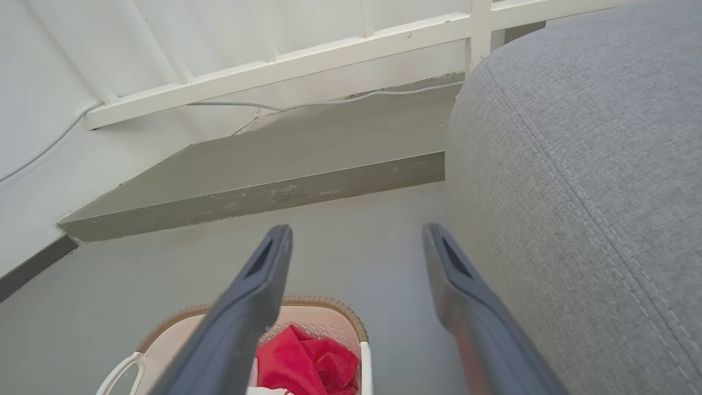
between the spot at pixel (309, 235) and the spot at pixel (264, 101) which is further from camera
My answer is the spot at pixel (264, 101).

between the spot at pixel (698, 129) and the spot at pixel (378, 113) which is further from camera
My answer is the spot at pixel (378, 113).

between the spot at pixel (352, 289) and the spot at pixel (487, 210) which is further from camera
My answer is the spot at pixel (352, 289).

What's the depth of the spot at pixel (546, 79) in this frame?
I'd estimate 256 mm.

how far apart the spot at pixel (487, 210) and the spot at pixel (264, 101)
Best guess: 790 mm.

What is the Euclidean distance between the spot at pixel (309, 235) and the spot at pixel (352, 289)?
I'd say 161 mm.

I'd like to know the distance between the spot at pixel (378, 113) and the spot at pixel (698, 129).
Around 655 mm.

